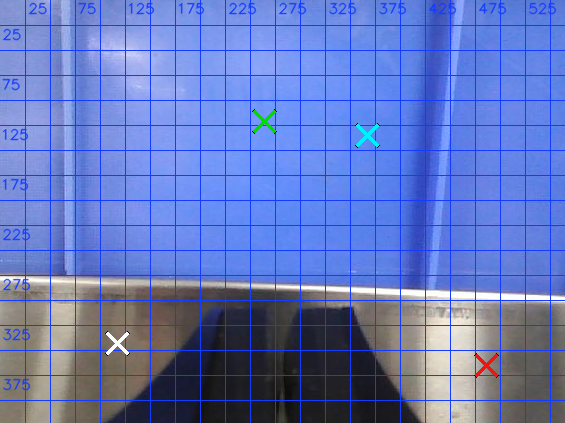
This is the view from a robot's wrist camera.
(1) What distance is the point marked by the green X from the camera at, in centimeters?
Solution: 22.3cm
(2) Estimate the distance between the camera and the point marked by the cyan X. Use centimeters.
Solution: 22.5cm
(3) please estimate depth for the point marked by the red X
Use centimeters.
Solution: 22.9cm
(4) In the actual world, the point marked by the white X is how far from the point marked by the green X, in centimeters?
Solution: 10.5cm
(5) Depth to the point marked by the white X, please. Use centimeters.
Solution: 22.0cm
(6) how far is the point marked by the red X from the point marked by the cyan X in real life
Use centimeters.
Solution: 10.4cm
